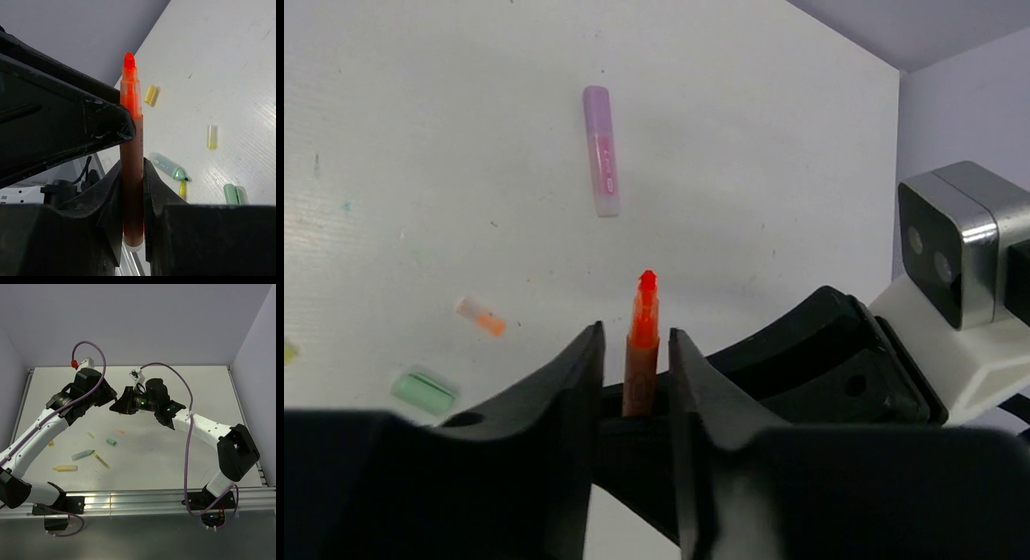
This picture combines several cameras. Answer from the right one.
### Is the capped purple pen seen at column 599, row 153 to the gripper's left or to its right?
Left, judging by the image.

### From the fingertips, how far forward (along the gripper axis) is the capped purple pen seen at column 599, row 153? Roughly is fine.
I'd say 0.28 m.

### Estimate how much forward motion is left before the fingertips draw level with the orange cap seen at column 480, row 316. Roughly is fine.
About 0.14 m.

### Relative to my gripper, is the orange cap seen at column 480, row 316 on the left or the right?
Confirmed: left.

